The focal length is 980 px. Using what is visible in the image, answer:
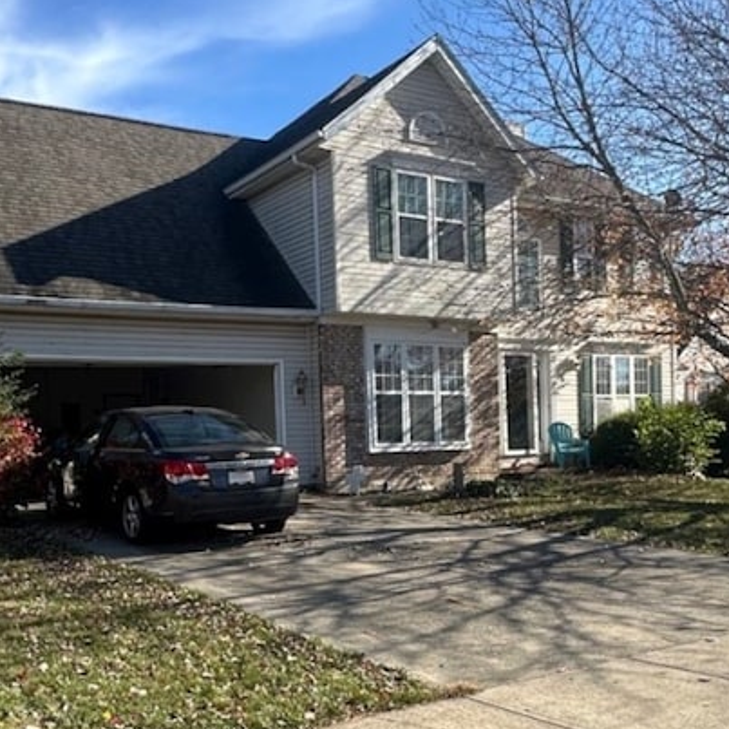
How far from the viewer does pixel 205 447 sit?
441 inches

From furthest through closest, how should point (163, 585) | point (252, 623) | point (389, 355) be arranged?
point (389, 355)
point (163, 585)
point (252, 623)

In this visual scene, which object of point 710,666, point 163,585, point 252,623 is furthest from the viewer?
point 163,585

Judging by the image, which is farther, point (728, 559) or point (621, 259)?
point (621, 259)

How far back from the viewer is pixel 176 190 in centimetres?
1936

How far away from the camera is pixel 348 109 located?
17.5 metres

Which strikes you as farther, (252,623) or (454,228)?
(454,228)

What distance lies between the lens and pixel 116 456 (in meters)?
12.0

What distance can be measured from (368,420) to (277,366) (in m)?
1.96

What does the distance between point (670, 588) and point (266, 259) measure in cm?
1153

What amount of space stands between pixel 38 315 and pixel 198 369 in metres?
6.36

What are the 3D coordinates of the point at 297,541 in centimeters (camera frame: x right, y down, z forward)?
(-79, 209, 1165)

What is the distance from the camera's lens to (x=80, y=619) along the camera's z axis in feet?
24.4

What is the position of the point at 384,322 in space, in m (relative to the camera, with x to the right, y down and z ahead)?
(0.38, -0.78, 18.36)

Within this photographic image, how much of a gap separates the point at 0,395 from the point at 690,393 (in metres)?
18.1

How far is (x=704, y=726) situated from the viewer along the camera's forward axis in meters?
4.95

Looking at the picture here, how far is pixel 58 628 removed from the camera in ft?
23.4

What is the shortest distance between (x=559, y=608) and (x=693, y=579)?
2.05 m

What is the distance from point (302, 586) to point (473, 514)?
5.63 m

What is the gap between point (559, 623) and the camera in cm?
748

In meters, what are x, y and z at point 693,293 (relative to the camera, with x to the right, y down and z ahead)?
(5.39, -1.15, 15.97)

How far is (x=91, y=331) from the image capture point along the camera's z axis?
51.6 ft

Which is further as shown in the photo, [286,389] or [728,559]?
[286,389]
